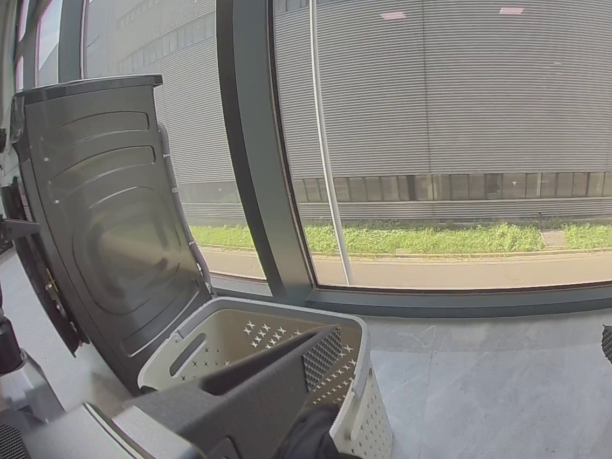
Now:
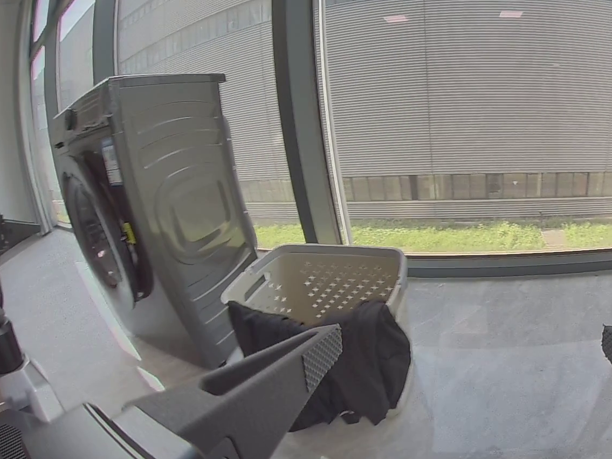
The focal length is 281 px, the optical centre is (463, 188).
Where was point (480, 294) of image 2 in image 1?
[478, 342]
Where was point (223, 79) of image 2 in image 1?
[159, 77]
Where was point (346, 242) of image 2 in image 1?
[319, 271]
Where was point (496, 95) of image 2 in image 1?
[502, 92]
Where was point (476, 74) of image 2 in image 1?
[476, 65]
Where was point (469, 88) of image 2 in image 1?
[467, 84]
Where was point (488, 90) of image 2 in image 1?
[491, 86]
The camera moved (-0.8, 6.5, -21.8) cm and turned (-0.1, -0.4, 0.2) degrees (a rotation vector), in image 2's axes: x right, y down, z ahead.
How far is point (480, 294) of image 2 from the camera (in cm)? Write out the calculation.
Match in image 1: (478, 342)
Lens distortion: too large to triangulate
Estimated depth ≈ 99.0 cm
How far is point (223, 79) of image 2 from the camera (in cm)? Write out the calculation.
Match in image 1: (159, 77)
Lens distortion: too large to triangulate
Estimated depth ≈ 66.6 cm
